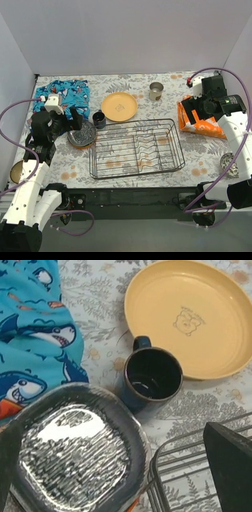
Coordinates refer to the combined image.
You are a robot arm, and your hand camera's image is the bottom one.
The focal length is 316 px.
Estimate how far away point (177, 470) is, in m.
0.377
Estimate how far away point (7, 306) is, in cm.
36.0
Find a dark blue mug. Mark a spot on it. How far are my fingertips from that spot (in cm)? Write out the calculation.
Where the fingertips would meet: pixel (112, 428), depth: about 14.9 cm
Dark blue mug: pixel (150, 376), depth: about 38.2 cm
Ahead = object depth - fingertip depth = 38.2 - 14.9 = 23.3 cm
Right of the fingertips: about 4.4 cm
Down from the fingertips: about -3.6 cm
Straight-line distance = sqrt(ahead^2 + right^2 + down^2) = sqrt(23.3^2 + 4.4^2 + (-3.6)^2) = 24.0 cm
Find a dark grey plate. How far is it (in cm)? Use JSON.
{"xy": [74, 463], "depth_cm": 33.5}
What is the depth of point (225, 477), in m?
0.122
